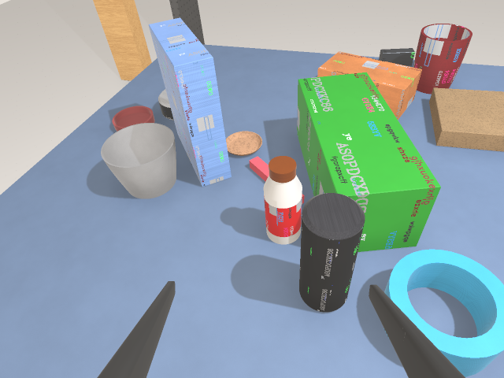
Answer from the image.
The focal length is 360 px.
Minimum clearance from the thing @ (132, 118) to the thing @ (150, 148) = 3.7 inches
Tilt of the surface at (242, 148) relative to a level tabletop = 0°
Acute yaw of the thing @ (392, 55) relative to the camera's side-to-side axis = 4°
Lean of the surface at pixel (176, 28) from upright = 90°
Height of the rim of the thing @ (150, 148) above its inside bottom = 2.7 inches
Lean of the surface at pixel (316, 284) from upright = 0°
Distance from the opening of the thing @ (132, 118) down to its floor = 0.5 inches
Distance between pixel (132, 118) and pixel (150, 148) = 6.0 inches
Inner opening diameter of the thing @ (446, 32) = 2.9 inches
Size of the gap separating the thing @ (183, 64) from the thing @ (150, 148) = 0.6 inches
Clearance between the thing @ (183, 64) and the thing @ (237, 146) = 0.5 inches
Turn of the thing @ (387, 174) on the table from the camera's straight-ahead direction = 0°
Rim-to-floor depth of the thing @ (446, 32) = 3.9 inches
